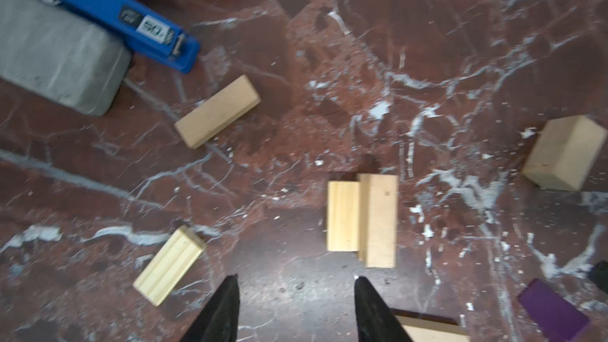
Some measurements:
Give the distance from the end effector fingertips to the wood block near (237,98). 0.167 m
